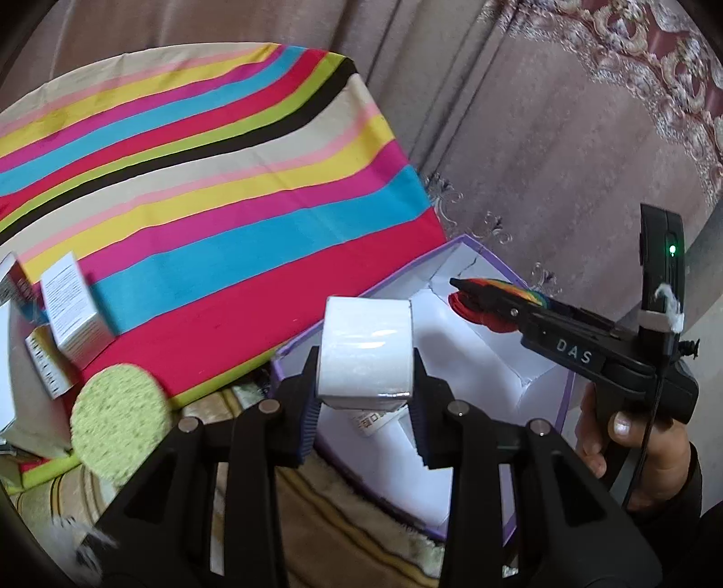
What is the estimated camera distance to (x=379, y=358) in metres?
0.095

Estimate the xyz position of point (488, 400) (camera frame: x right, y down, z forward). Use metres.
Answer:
(0.171, 0.159, 0.334)

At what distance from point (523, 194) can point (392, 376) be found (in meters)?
0.915

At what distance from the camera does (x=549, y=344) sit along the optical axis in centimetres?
11.9

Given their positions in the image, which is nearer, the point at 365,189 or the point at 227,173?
the point at 227,173

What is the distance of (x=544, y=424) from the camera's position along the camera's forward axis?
65mm

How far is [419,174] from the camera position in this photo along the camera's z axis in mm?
979

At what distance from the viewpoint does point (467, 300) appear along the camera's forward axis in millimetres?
203

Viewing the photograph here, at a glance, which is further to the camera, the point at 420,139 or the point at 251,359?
the point at 420,139

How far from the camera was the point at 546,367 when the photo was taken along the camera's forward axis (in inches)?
13.12

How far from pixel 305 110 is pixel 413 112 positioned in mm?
540

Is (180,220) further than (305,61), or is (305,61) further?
(305,61)

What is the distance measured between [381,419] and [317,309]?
141 millimetres

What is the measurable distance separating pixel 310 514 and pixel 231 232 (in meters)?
0.239

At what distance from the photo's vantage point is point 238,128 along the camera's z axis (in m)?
0.369

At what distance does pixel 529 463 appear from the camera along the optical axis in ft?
0.182

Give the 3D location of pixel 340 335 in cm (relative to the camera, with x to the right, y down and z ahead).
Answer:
(-0.9, 1.8, 9.9)

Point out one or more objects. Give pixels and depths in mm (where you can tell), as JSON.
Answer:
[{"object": "striped cloth", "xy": [217, 181], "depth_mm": 284}, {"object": "round green sponge", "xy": [120, 421]}]
